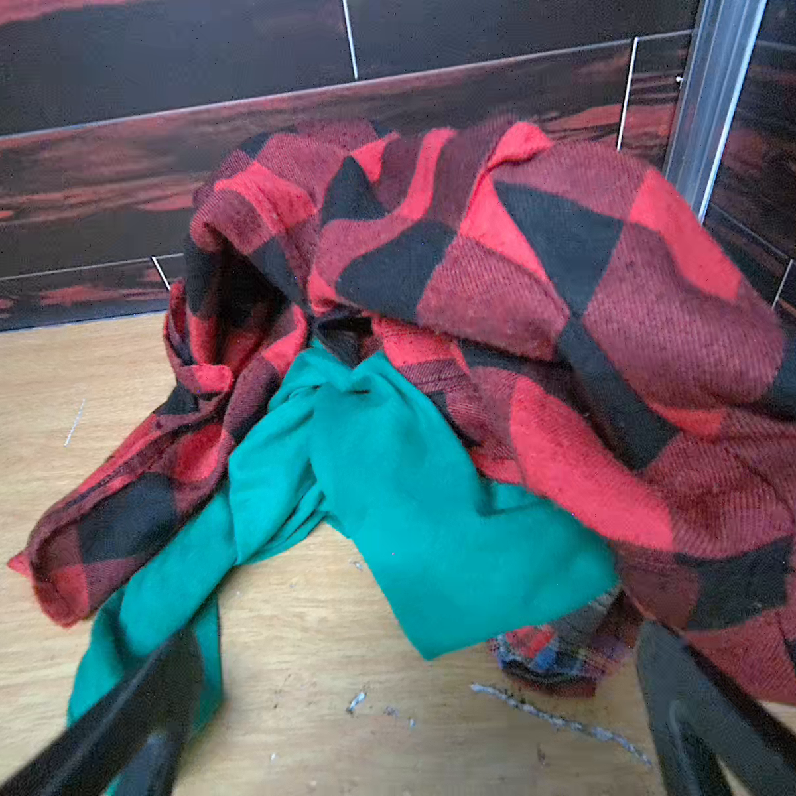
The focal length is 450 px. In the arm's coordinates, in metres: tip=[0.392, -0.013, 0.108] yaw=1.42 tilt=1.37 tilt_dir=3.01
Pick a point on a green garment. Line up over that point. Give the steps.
Green garment: pixel (341, 476)
Spot straight below the gripper: (433, 779)
Offset right in the image ≈ -0.028 m
Offset up in the image ≈ 0.076 m
Image right, in the arm's axes = (cos(yaw), sin(yaw)) = (cos(1.42), sin(1.42)) = (0.150, 0.989)
Image up, in the arm's axes = (-sin(yaw), cos(yaw)) = (-0.989, 0.150)
Move = offset right × image right + offset up × image up = -0.028 × (0.150, 0.989) + 0.076 × (-0.989, 0.150) = (-0.079, -0.016) m
Target = tip + move = (0.392, -0.013) + (-0.079, -0.016) = (0.313, -0.029) m
Distance to move = √((-0.079)² + (-0.016)²) = 0.081 m
Lined up before moving (within 0.02 m)? 0.081 ≥ 0.02, so no
